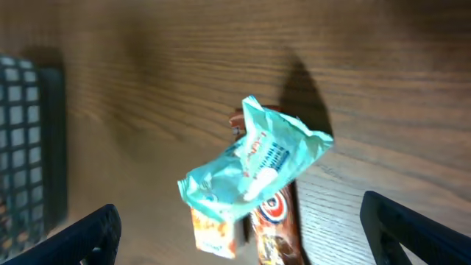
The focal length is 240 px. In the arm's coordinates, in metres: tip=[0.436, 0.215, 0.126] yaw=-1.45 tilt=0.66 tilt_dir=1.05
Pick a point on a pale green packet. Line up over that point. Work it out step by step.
Pale green packet: pixel (228, 186)
Where the gripper would land: (307, 170)
Gap right in the image ≈ -0.055 m
Gap up in the image ≈ -0.014 m
Image right, in the arm's axes = (cos(yaw), sin(yaw)) = (cos(-1.45), sin(-1.45)) = (0.121, -0.993)
Image up, in the arm's axes = (-sin(yaw), cos(yaw)) = (0.993, 0.121)
Move = gap right × image right + gap up × image up = -0.055 × (0.121, -0.993) + (-0.014) × (0.993, 0.121) = (-0.021, 0.053) m
Target = tip + move = (0.436, 0.215) + (-0.021, 0.053) = (0.415, 0.268) m
Distance to move = √((-0.021)² + 0.053²) = 0.057 m
Lined up before the move (within 0.02 m)? 0.057 ≥ 0.02, so no
